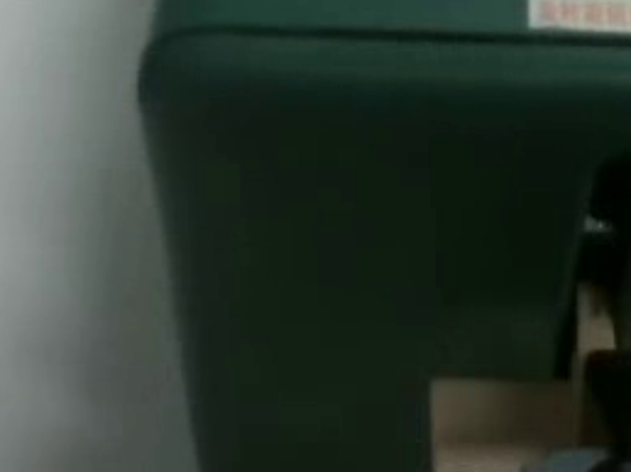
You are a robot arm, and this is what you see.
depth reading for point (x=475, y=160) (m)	0.19
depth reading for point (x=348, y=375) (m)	0.24
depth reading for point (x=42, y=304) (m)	0.34
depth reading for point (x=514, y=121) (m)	0.18
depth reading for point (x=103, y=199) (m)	0.35
